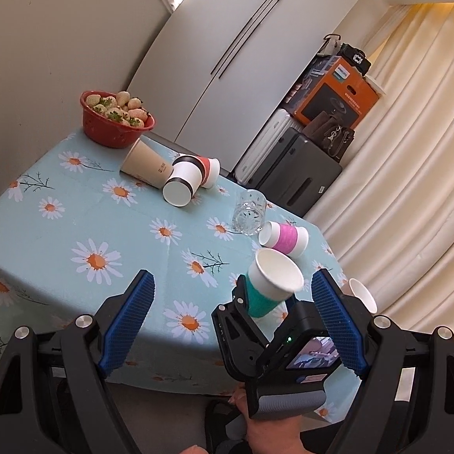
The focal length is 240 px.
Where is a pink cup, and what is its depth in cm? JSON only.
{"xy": [284, 238], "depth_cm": 49.9}
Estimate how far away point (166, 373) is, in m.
0.300
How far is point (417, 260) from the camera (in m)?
0.779
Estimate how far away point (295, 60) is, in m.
1.470
